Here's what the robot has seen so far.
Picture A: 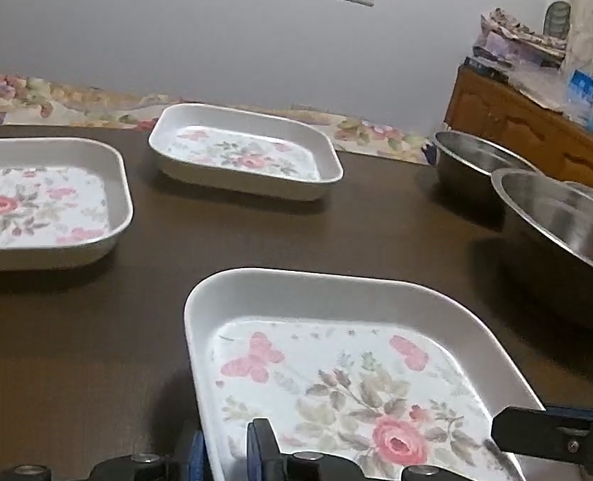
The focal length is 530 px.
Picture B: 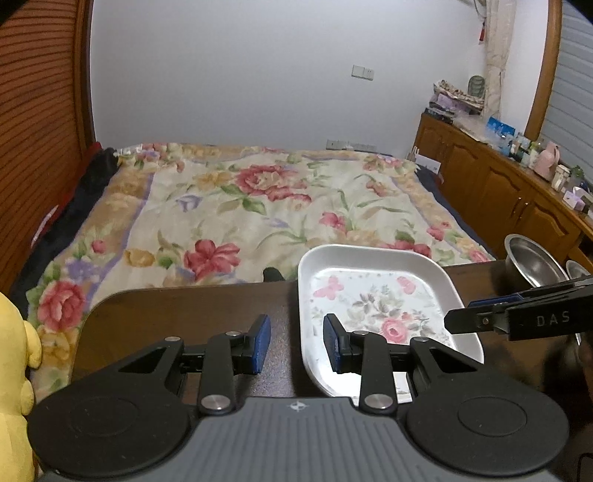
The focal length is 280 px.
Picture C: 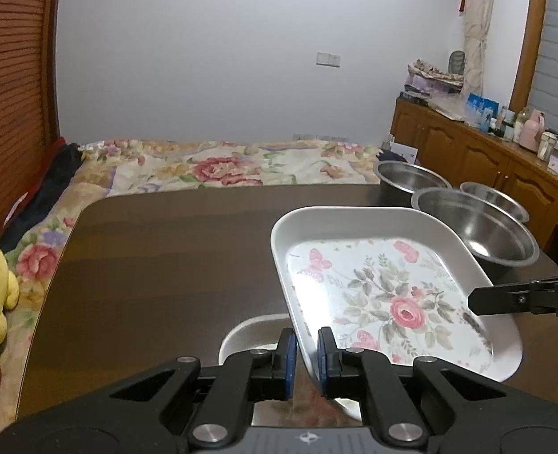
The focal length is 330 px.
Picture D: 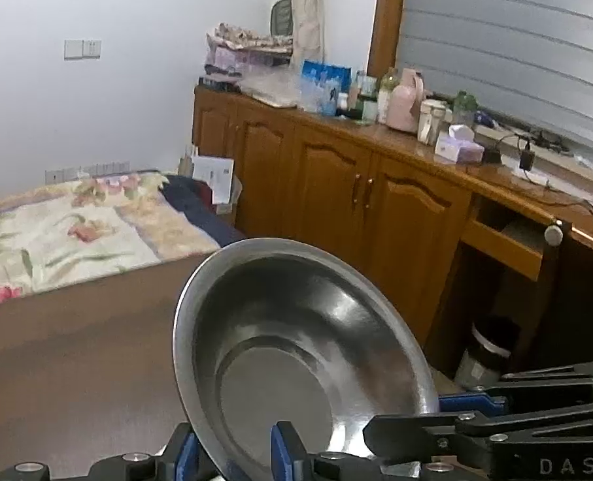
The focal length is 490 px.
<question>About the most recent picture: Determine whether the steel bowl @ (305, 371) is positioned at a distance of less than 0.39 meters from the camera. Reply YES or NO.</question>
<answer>YES</answer>
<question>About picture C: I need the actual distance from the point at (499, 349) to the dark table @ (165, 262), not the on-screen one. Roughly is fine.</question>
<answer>0.31 meters</answer>
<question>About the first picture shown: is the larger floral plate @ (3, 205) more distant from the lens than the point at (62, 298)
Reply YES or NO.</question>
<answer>YES</answer>
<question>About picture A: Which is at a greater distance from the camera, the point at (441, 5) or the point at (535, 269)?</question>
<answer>the point at (441, 5)</answer>
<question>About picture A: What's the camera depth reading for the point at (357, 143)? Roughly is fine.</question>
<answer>1.46 meters</answer>
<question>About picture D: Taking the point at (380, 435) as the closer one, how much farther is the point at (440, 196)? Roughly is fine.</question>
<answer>1.21 meters</answer>
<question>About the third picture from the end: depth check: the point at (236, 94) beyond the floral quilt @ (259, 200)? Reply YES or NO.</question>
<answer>YES</answer>
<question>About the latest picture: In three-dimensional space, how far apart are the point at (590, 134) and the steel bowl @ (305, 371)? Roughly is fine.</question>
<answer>1.63 meters</answer>
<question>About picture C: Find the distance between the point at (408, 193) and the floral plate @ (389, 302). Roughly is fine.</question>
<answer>0.29 meters</answer>
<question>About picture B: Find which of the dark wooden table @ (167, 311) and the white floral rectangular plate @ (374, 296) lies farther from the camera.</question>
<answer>the white floral rectangular plate</answer>
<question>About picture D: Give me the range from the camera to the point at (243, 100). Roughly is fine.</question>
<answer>2.05 meters</answer>
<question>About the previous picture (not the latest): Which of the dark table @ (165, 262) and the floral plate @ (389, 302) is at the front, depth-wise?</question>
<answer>the floral plate</answer>
